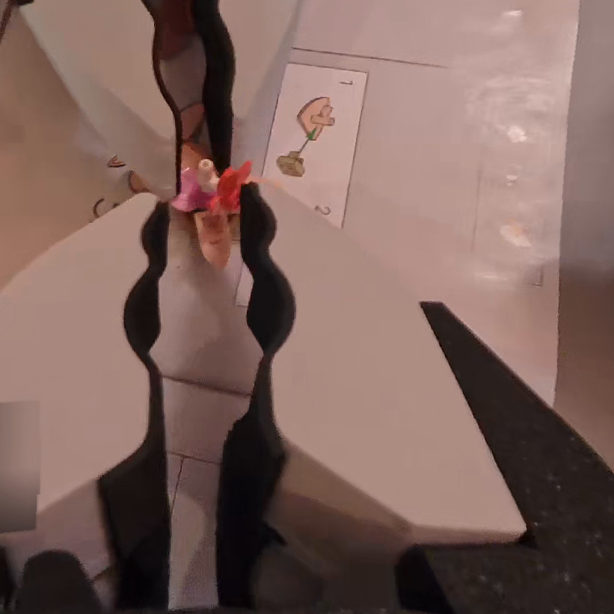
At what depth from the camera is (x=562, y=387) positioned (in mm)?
164

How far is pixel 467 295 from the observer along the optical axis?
166mm

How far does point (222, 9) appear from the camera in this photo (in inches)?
5.05

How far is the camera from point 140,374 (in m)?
0.079

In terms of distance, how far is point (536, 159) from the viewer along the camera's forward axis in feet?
0.568

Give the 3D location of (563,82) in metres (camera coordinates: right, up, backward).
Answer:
(0.071, 0.065, -0.178)

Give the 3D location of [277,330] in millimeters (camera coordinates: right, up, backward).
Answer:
(-6, -3, -96)

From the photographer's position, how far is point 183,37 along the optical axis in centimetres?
17.2

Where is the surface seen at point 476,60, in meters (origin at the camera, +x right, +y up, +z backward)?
(0.047, 0.073, -0.177)

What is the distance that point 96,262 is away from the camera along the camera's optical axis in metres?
0.098

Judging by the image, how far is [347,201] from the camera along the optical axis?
0.168 metres

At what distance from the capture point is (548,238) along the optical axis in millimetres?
170
